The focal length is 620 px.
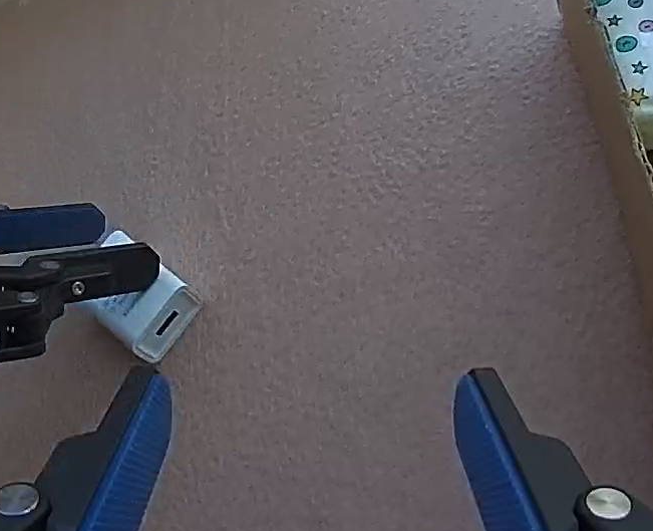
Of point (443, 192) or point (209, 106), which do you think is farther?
point (209, 106)

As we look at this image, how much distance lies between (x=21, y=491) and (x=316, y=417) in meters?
0.153

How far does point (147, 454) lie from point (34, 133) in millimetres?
299

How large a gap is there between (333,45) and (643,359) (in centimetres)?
19.7

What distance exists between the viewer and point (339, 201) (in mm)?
252

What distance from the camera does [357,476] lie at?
210 millimetres

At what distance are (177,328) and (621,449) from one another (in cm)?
17.6

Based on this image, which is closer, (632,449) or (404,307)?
(632,449)

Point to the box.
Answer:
(627, 167)

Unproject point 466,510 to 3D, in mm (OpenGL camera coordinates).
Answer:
(47, -83, -193)

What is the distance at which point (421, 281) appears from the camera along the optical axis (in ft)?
0.748

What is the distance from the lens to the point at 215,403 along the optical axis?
238 millimetres

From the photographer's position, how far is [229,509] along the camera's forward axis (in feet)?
0.721

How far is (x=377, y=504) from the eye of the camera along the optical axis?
0.204 meters

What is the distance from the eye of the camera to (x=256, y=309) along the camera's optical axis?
0.247 metres

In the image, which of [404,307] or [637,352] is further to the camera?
[404,307]

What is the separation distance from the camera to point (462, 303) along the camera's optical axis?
8.68 inches

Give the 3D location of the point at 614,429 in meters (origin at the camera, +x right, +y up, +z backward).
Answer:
(0.096, -0.056, -0.187)
